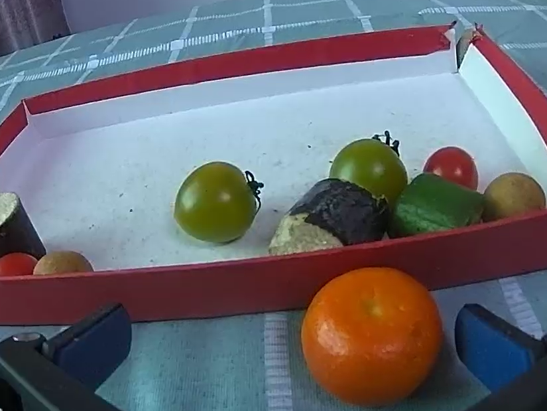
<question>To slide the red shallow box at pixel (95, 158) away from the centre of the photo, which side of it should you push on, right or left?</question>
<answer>right</answer>
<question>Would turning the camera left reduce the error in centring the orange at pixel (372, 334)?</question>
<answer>no</answer>
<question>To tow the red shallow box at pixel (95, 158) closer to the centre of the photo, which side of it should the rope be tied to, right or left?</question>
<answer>right</answer>
